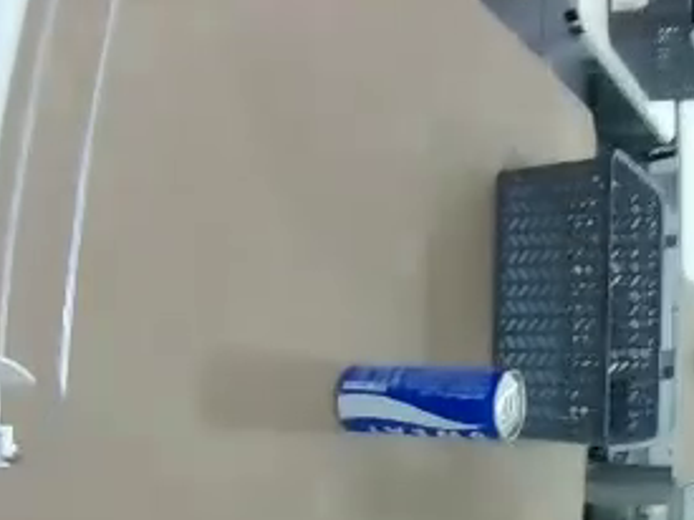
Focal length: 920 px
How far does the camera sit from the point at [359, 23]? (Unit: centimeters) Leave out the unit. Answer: 72.5
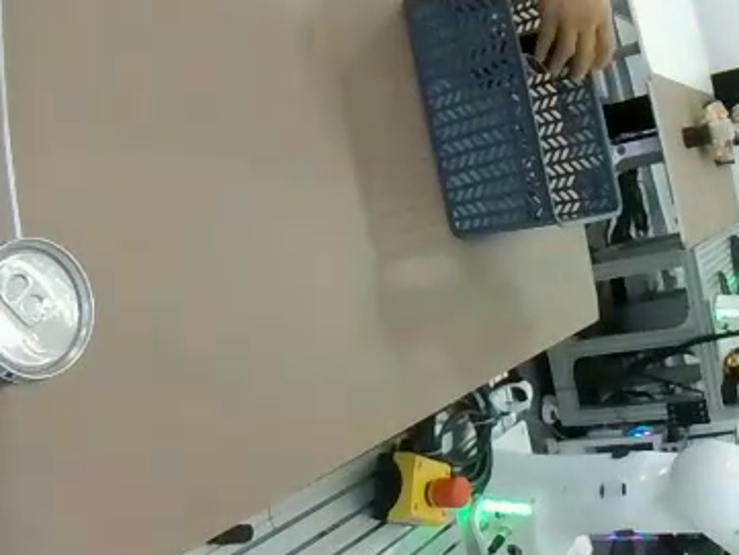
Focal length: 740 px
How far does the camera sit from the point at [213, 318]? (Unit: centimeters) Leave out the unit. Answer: 52.7
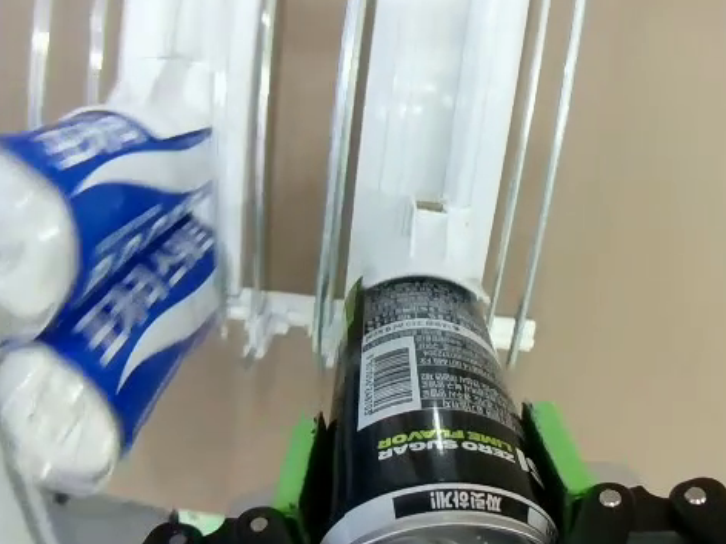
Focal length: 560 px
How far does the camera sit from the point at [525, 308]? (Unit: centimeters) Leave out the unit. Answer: 27.1
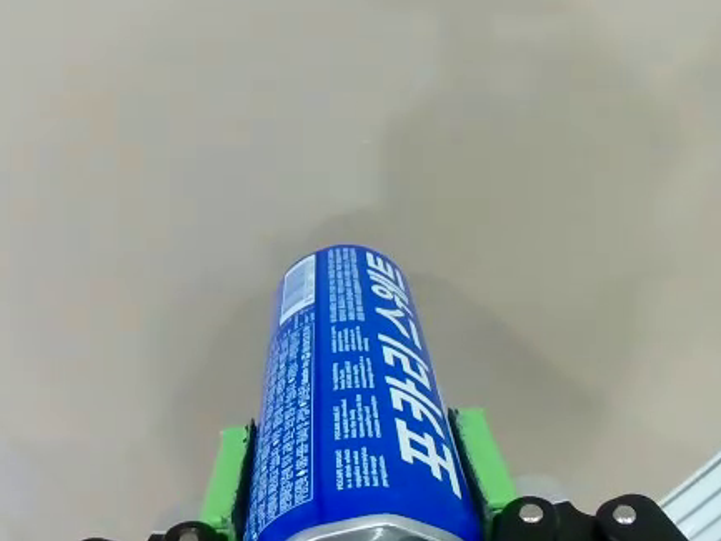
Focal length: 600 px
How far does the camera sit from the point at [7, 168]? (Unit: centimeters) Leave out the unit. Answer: 25.6
